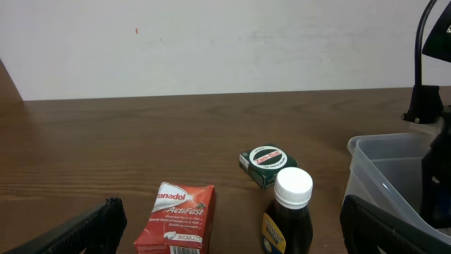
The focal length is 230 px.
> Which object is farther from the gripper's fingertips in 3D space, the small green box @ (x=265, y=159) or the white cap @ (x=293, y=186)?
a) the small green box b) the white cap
a
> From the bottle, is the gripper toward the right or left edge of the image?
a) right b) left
b
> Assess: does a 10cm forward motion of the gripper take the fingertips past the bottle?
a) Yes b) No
a
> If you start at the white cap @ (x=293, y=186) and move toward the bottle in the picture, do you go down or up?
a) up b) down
b
